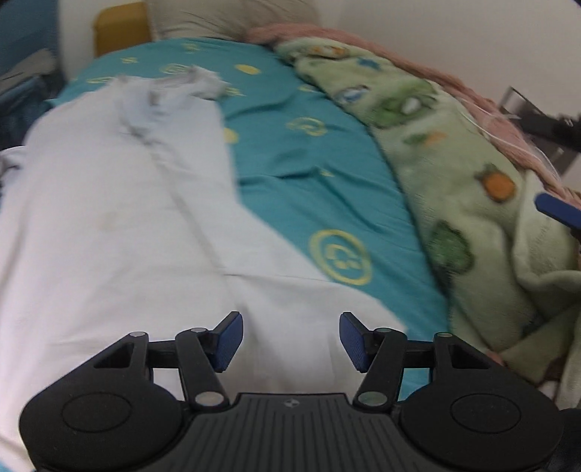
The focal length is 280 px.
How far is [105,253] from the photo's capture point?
24.7 cm

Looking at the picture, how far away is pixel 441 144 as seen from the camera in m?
0.374

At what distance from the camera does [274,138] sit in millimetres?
466

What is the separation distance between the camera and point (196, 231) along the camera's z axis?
0.274 m

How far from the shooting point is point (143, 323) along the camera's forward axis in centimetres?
20.7

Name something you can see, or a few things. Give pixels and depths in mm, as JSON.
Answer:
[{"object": "teal patterned bed sheet", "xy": [308, 147], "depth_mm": 479}, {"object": "garment", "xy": [114, 200], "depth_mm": 288}]

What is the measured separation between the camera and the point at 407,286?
0.334 metres

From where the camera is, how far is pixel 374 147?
1.753 feet

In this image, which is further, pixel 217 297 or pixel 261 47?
pixel 261 47

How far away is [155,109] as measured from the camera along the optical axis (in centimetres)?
38.1

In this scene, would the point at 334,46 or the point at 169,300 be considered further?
the point at 334,46

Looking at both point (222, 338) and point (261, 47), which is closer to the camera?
point (222, 338)

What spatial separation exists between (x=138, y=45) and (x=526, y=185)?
1243 mm

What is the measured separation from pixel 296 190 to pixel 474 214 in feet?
0.802

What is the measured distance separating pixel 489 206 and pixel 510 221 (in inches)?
1.42

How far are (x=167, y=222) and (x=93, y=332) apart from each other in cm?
13.8

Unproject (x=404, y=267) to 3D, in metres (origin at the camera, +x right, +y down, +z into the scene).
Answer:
(0.155, 0.041, 0.357)

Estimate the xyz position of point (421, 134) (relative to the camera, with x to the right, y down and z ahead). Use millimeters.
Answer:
(224, -178, 422)
